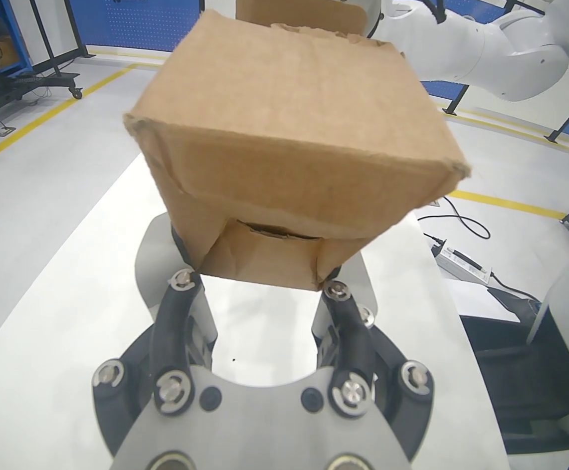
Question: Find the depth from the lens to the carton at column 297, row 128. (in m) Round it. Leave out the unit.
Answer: 0.06

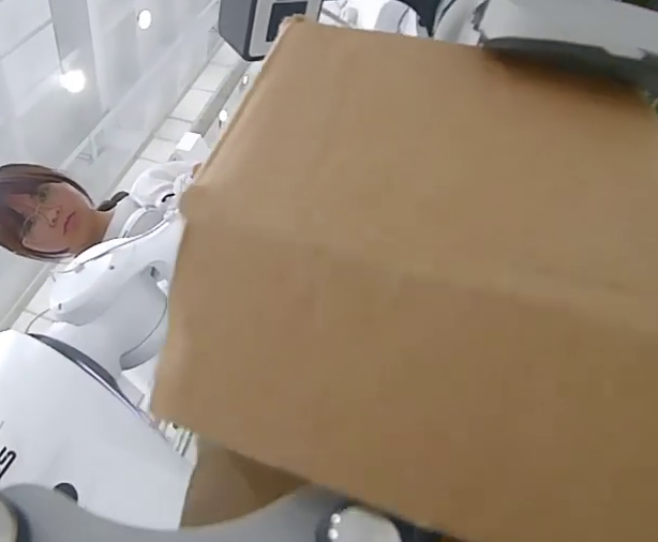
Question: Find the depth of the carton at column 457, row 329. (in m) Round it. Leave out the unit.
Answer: 0.07

